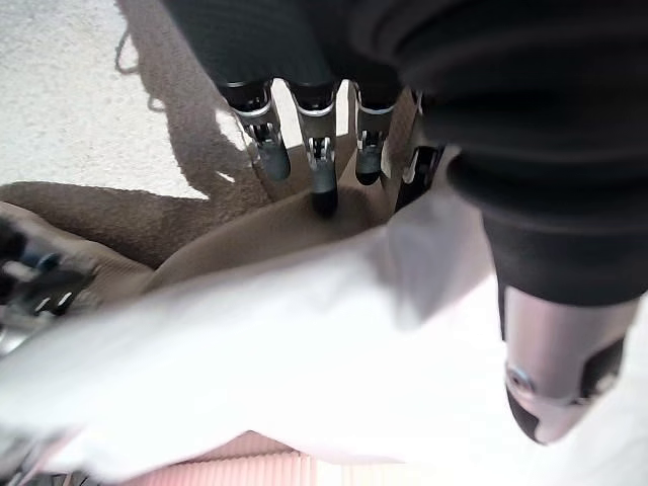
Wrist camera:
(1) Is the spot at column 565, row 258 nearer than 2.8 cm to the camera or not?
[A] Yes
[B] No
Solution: [B]
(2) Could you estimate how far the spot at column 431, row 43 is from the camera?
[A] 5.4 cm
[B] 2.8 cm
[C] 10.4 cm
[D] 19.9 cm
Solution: [A]
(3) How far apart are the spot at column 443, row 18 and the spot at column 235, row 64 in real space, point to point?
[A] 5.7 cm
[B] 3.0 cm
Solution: [A]
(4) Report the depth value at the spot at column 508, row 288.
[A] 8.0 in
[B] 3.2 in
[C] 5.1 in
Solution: [B]
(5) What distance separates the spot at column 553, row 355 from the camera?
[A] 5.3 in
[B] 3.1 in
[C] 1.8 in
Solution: [B]
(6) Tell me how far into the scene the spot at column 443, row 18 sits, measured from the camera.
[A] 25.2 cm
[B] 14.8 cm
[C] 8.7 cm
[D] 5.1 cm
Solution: [D]
